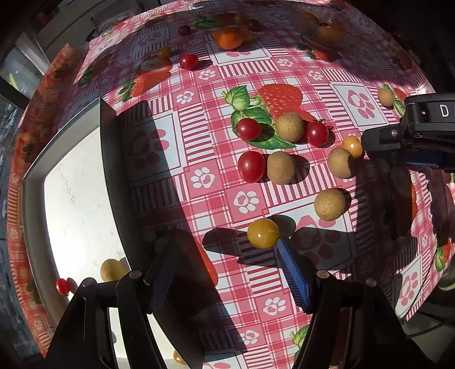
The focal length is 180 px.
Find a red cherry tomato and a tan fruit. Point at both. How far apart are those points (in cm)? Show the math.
Red cherry tomato: at (252, 162), depth ~ 12.5 cm
Tan fruit: at (329, 201), depth ~ 11.5 cm
Offset in the image plane ~ 6.4 cm
Depth offset = 12.5 - 11.5 = 1.0 cm
Total distance = sqrt(offset in the image plane**2 + depth offset**2) = sqrt(6.4**2 + 1.0**2) = 6.5 cm
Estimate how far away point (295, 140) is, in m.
0.133
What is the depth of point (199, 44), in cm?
18.0
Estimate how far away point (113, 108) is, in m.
0.168
